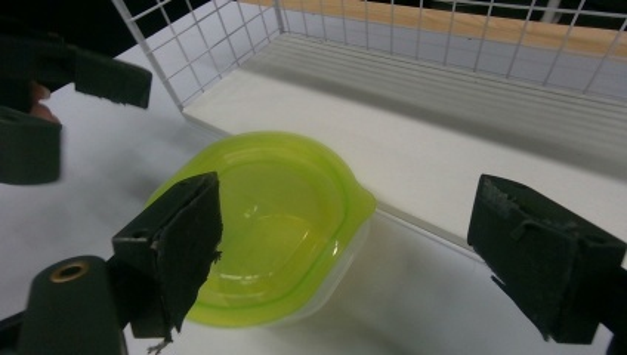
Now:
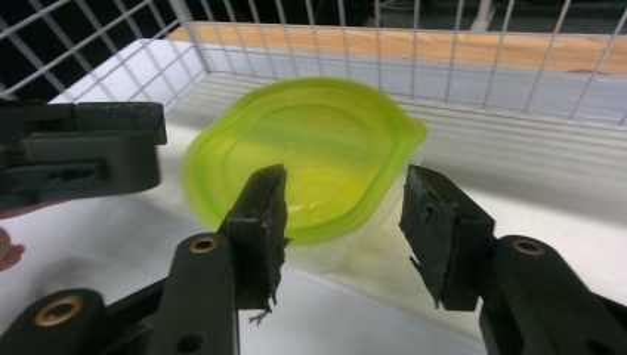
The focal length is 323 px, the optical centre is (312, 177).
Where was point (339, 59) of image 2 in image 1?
[407, 33]
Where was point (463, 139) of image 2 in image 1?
[520, 110]
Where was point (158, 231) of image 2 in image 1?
hidden
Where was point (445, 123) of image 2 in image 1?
[505, 95]
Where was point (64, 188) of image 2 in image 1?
moved
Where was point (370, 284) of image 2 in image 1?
[421, 212]
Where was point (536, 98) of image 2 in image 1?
[598, 83]
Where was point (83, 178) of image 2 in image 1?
moved
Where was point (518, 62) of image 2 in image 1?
[584, 54]
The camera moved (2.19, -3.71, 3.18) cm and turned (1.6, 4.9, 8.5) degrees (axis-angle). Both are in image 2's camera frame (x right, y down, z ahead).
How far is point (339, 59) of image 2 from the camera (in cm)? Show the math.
Same point in image 1: (407, 33)
Lens distortion: small
Corrected for the turn = (407, 33) rotated by (-1.6, -4.9, -8.5) degrees = (356, 36)
Parallax in y = 36 - 59 = -23 px
Pixels from centre = 36 - 177 = -141 px
Depth = (focal length * move down - pixels from centre * move ahead) / parallax = (323 * (-3.71) - (-141) * 3.18) / (-23) = (-1198.33 - (-448.38)) / (-23) = -749.95 / (-23) = 32.6 cm
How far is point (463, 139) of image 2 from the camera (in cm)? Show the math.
Same point in image 1: (520, 110)
Lens distortion: small
Corrected for the turn = (520, 110) rotated by (-1.6, -4.9, -8.5) degrees = (471, 96)
Parallax in y = 96 - 139 = -43 px
Pixels from centre = 96 - 177 = -81 px
Depth = (focal length * move down - pixels from centre * move ahead) / parallax = (323 * (-3.71) - (-81) * 3.18) / (-43) = (-1198.33 - (-257.58)) / (-43) = -940.75 / (-43) = 21.9 cm
